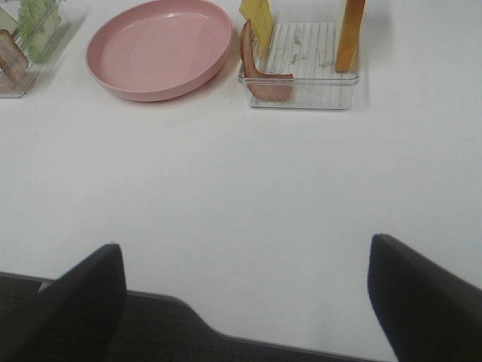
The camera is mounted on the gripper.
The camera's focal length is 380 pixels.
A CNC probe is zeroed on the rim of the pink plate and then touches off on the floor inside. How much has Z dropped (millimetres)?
23 millimetres

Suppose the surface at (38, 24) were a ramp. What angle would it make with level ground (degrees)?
86°

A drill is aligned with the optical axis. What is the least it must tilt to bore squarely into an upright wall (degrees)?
56°

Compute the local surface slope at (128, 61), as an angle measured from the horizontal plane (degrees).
2°

